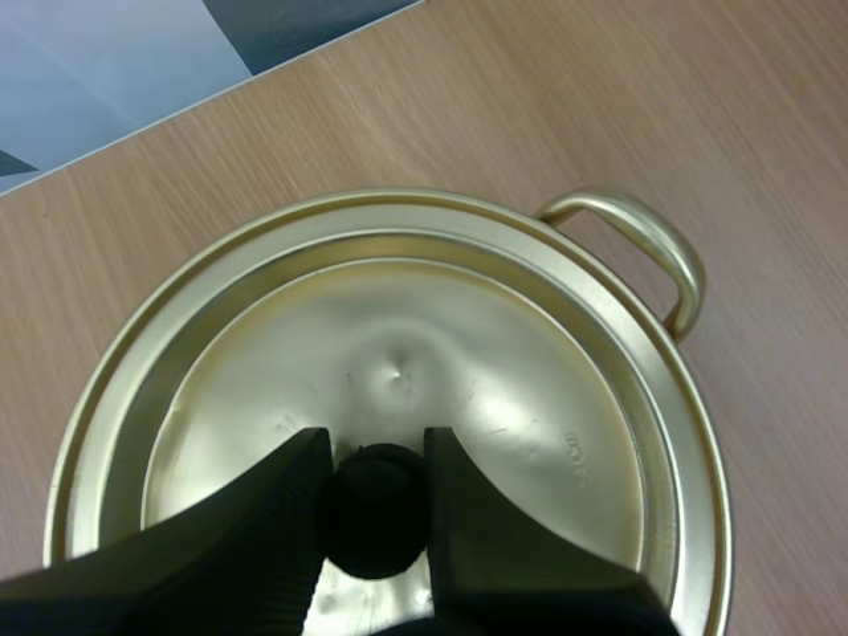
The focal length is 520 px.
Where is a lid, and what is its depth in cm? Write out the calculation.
Location: (387, 314)
Edges: (102, 361), (711, 429)
Apparent span = sqrt((711 - 102)^2 + (429 - 361)^2) = 613 px
Actual span ≈ 15.6 cm
Depth = focal length * actual span / apparent span = 520 * 15.6 / 613 = 13.2 cm
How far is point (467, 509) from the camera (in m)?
0.08
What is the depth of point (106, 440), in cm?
13.0
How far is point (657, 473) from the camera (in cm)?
13.1
